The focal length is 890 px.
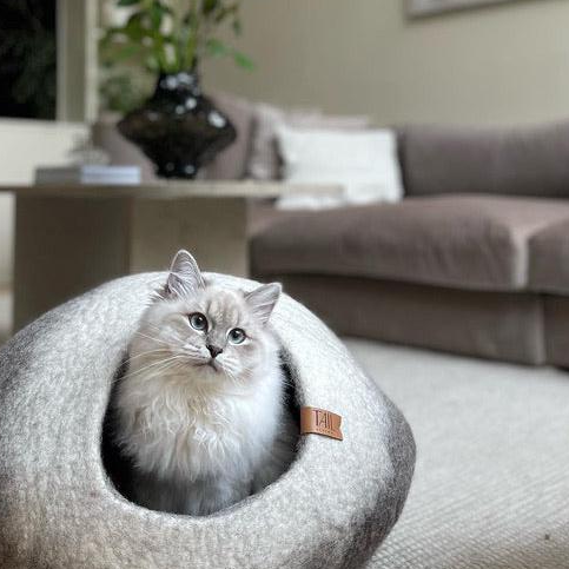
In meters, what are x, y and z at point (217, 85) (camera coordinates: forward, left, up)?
(5.25, 0.40, 1.17)

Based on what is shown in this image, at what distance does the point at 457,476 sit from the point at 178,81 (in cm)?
133

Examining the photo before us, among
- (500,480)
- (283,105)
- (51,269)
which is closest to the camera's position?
(500,480)

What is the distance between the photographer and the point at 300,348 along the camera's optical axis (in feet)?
3.61

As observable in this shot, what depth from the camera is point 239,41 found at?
5.11 metres

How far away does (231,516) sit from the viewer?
920 millimetres

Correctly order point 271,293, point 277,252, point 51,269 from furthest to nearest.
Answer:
1. point 277,252
2. point 51,269
3. point 271,293

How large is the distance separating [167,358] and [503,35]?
337 cm

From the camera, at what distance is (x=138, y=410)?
976mm

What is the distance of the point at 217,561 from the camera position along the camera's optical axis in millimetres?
904

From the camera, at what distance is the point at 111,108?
5.11 metres

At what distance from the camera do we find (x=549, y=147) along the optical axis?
331cm

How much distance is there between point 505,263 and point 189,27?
1.13 metres

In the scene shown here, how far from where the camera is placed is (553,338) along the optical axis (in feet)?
8.38

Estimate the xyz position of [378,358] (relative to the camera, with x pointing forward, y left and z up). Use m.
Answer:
(2.67, -0.28, -0.22)

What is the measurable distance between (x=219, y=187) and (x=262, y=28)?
3134mm

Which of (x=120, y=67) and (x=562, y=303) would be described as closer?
(x=562, y=303)

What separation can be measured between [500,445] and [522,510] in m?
0.38

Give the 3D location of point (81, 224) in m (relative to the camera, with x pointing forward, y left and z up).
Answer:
(2.44, 0.56, 0.17)

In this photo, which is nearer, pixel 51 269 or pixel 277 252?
pixel 51 269

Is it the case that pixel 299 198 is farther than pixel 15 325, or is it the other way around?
pixel 299 198

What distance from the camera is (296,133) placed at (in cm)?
362

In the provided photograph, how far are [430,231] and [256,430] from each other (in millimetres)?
1785
